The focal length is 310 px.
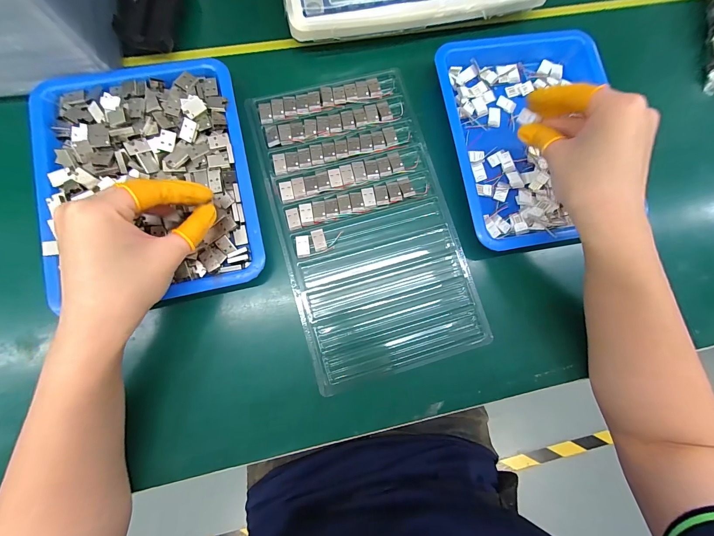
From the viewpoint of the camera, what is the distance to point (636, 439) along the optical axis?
0.264m

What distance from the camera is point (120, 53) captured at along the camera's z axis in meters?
0.295

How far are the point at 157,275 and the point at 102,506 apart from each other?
0.173m

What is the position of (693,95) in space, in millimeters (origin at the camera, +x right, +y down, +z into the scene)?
(393, -202, 357)

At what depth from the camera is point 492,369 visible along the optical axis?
11.17 inches

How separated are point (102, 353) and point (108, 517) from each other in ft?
0.453

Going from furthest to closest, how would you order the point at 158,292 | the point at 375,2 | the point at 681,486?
the point at 375,2 > the point at 681,486 > the point at 158,292

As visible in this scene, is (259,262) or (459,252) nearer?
(259,262)

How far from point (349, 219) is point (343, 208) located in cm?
1.2

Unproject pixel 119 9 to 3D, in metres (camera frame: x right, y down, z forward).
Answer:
(-0.230, -0.250, 0.295)

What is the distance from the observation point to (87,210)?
18.3 centimetres

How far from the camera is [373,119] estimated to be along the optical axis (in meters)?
0.309

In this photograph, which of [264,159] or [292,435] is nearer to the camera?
[292,435]

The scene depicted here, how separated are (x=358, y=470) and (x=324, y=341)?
0.201 metres

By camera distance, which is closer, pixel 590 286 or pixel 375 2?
pixel 590 286

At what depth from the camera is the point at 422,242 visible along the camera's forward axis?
11.77 inches

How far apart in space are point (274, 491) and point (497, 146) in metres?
0.468

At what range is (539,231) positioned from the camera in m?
0.288

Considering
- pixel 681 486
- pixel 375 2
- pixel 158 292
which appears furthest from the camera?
pixel 375 2

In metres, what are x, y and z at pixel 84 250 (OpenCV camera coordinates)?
(-0.163, -0.010, 0.183)

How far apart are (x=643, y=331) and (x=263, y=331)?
1.027 ft

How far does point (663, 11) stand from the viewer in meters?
0.396

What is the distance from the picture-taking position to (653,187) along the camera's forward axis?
35.1 cm
